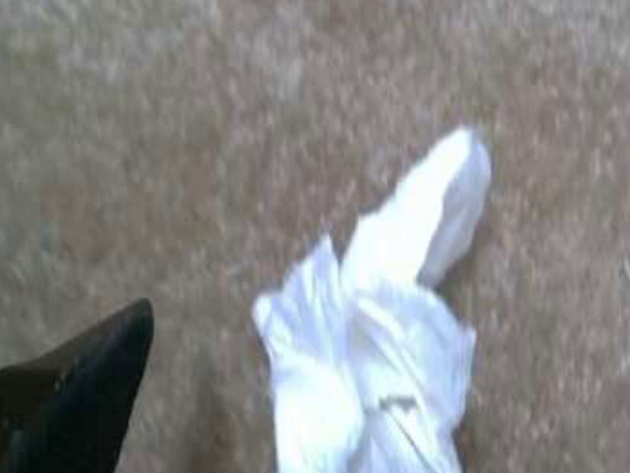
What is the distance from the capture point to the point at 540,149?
195 millimetres

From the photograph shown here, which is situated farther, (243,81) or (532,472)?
(243,81)

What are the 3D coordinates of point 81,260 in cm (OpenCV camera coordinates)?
(-6.5, 0.5, 16.8)

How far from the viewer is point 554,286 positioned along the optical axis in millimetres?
171

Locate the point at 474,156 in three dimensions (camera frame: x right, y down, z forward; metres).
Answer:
(0.039, -0.015, 0.144)

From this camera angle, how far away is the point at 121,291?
0.164 metres

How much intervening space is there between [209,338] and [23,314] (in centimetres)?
4.9

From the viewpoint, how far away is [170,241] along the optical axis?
172 millimetres

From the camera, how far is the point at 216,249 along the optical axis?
17.2 cm

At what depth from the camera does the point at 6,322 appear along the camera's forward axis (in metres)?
0.159

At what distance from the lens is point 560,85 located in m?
0.210

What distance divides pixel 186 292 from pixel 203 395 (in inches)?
0.95

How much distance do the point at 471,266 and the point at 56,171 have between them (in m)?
0.125

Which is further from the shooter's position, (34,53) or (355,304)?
(34,53)

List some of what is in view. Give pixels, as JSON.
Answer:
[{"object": "white tissue", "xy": [377, 415]}]

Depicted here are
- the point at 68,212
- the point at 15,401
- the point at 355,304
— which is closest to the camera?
the point at 15,401

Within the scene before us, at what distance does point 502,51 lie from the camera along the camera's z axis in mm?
216
